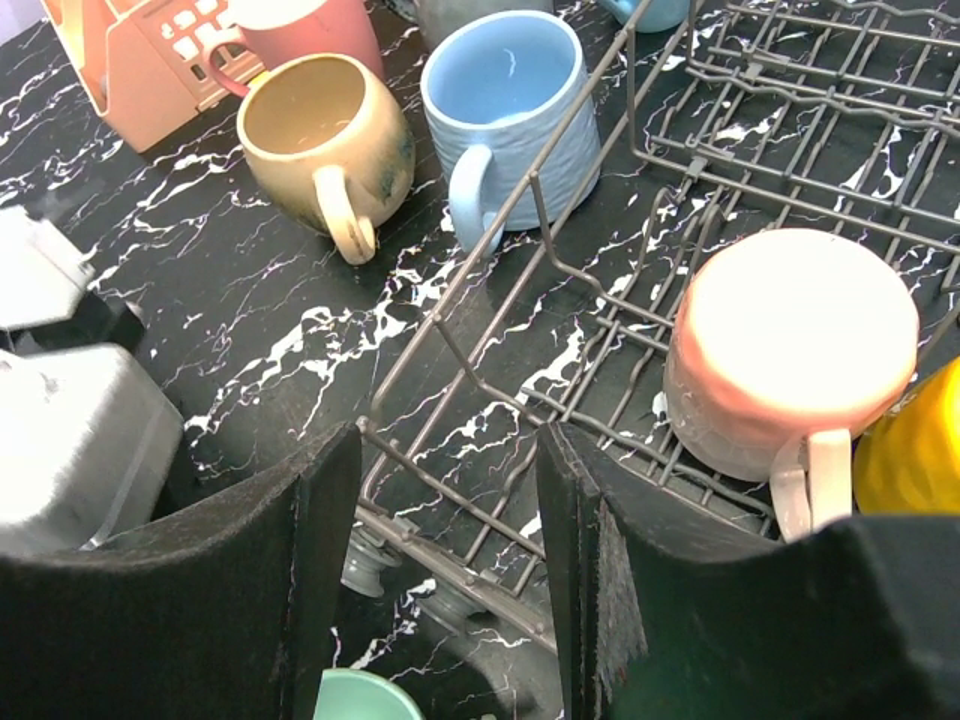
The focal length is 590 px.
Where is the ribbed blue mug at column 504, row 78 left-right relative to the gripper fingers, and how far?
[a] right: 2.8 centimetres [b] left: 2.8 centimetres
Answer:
a
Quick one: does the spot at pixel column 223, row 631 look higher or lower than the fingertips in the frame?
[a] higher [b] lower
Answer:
b
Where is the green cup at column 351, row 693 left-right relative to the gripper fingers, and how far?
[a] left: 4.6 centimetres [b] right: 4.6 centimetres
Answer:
a
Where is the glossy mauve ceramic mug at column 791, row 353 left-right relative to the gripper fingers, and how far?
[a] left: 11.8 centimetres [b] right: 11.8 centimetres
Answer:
b
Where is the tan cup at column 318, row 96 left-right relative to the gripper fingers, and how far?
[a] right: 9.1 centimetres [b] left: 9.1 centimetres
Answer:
b
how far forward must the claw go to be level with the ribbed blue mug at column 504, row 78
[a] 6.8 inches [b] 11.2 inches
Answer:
b
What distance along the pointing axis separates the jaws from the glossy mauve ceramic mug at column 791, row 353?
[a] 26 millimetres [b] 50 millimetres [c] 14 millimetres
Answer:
b
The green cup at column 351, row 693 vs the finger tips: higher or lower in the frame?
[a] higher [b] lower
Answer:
b
